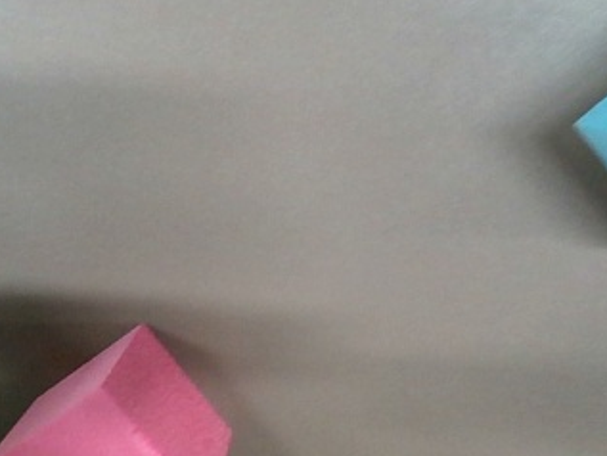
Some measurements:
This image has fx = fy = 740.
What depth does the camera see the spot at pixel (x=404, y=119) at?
Roughly 0.279 meters
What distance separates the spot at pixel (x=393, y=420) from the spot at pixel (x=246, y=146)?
Roughly 0.128 meters
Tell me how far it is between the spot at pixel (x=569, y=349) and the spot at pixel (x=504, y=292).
Roughly 0.037 meters
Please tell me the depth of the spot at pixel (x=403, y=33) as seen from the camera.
Roughly 0.273 meters
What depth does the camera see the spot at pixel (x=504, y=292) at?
Roughly 0.294 meters
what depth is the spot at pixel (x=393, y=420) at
Roughly 0.307 meters
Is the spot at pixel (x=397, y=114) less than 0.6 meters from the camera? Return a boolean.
True
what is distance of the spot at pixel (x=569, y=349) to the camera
Roughly 0.299 meters
